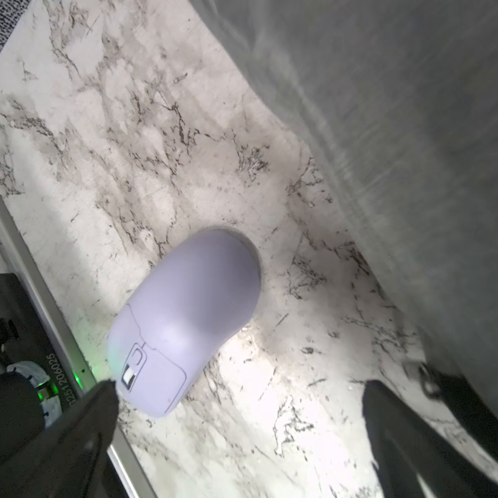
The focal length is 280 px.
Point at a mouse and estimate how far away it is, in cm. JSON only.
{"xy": [191, 303], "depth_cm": 14.1}
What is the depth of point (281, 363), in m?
0.16
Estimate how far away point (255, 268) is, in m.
0.16
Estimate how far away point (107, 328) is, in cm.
19.7
